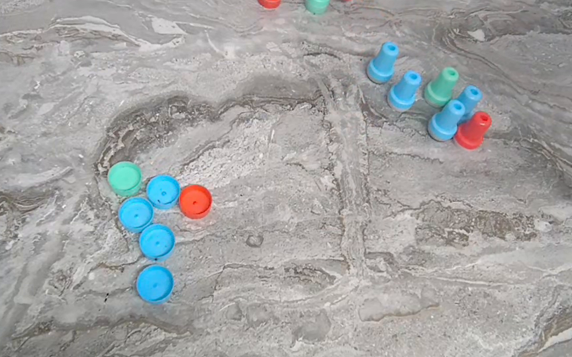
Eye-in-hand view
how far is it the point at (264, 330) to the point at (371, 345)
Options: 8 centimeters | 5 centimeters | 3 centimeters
8 centimeters
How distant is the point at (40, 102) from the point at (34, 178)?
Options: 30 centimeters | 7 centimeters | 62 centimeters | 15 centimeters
7 centimeters
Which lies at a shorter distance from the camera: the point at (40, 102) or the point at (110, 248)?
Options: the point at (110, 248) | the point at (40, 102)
the point at (110, 248)
